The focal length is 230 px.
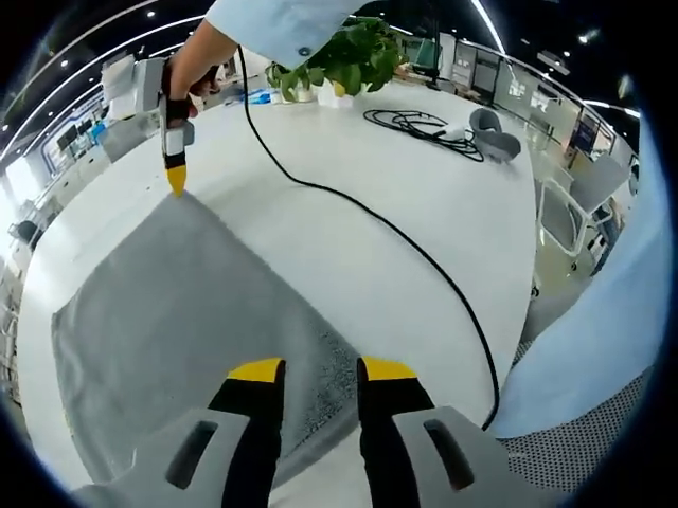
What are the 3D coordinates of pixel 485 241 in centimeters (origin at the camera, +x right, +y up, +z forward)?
(18.9, 1.9, 22.6)

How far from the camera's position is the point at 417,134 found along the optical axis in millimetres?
407

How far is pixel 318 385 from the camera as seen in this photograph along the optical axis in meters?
0.140

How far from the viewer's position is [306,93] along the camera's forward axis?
1.865 ft

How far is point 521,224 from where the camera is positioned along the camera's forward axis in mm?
248

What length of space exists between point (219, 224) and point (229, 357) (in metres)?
0.157

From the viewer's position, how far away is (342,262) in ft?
0.688

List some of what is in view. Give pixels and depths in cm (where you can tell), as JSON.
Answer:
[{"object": "white table", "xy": [424, 233], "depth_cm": 23.4}, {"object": "black cable", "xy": [384, 219]}, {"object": "coiled cable", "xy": [418, 118]}, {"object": "grey towel", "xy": [180, 307], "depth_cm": 17.4}, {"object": "potted plant", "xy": [340, 64]}]

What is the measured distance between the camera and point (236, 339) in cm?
15.9

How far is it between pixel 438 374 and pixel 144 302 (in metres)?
0.286

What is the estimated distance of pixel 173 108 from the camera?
156 mm

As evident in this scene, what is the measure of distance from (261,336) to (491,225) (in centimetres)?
30.0

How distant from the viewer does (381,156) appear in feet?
1.133

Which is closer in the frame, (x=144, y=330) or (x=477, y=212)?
(x=144, y=330)

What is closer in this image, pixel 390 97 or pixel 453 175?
pixel 453 175

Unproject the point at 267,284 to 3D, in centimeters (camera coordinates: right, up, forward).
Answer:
(-5.5, -2.3, 19.1)

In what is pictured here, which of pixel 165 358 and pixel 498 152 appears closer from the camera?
pixel 165 358

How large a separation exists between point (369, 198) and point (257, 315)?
0.618 feet
